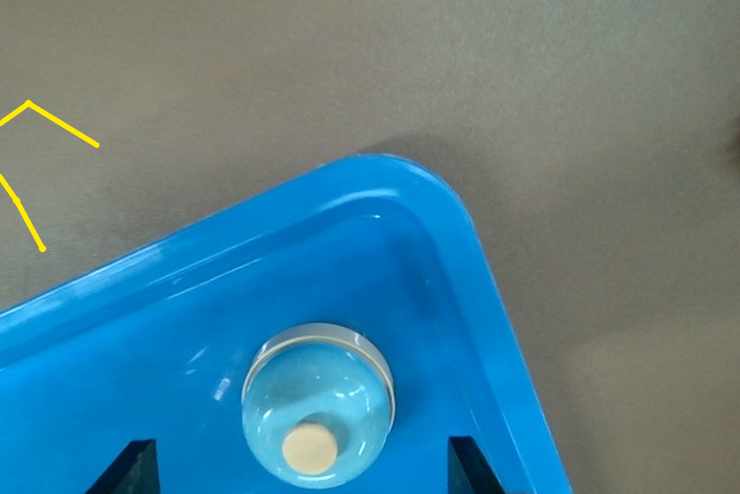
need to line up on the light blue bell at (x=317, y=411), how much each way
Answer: Roughly 0.005 m right and 0.006 m up.
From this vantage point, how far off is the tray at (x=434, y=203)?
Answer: It's roughly 0.165 m from the lens.
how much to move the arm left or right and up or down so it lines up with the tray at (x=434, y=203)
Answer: Go 0.044 m right and 0.080 m up.
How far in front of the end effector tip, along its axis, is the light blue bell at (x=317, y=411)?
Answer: 0.015 m along the approach axis.
